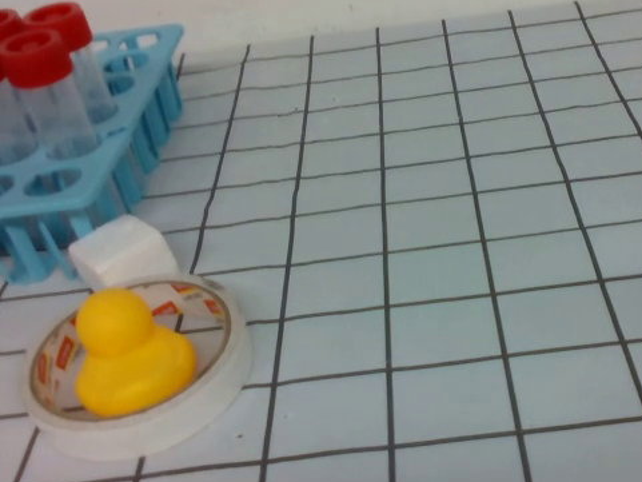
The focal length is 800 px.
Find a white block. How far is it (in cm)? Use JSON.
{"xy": [126, 249], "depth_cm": 37.0}
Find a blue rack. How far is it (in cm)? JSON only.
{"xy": [55, 200], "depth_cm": 36.4}
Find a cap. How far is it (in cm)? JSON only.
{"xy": [63, 18], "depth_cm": 38.6}
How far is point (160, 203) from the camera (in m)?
0.447
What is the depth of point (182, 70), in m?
0.572
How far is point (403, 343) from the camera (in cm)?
34.6
